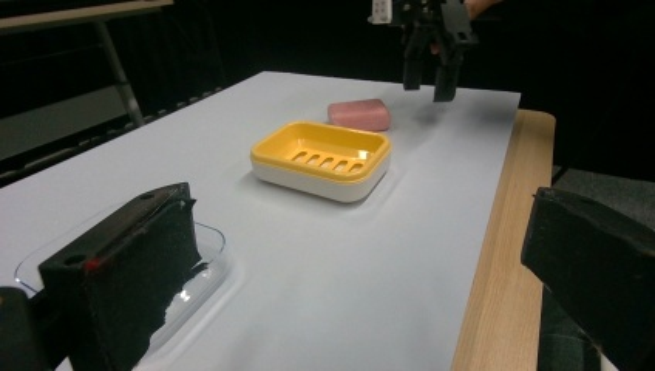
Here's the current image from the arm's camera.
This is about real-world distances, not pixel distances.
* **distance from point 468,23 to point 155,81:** 1980 mm
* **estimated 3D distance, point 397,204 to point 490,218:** 80 mm
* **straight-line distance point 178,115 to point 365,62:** 1054 mm
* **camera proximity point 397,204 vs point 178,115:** Point 397,204
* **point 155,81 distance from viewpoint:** 1912 mm
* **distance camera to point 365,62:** 1432 mm
